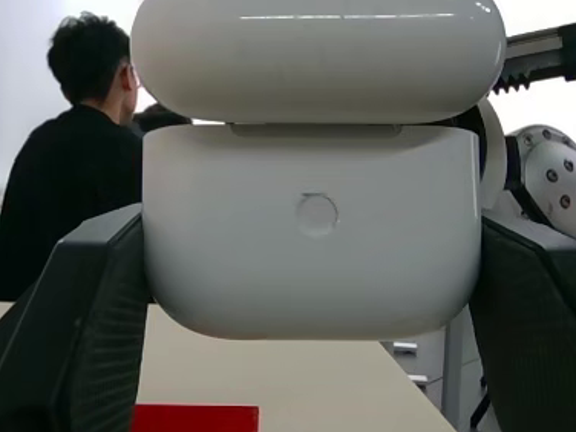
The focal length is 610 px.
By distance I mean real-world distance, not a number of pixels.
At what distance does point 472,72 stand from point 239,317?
0.152 feet

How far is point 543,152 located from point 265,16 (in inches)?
8.94

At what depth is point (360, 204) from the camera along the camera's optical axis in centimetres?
8.6

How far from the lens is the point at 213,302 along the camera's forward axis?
0.282ft

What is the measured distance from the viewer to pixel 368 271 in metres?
0.085

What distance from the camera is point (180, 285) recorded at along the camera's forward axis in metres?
0.086

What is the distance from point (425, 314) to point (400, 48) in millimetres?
37

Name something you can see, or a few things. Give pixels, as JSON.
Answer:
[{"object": "person", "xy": [85, 178]}]

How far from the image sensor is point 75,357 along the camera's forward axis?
0.062 m

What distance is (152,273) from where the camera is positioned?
3.49 inches

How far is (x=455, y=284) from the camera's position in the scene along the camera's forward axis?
86 mm

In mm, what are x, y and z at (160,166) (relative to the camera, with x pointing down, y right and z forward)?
(-7, -19, 87)

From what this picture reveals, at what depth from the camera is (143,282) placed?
0.294 feet

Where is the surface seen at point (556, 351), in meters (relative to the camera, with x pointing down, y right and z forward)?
(0.015, 0.030, 0.069)

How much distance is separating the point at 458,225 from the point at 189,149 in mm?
40
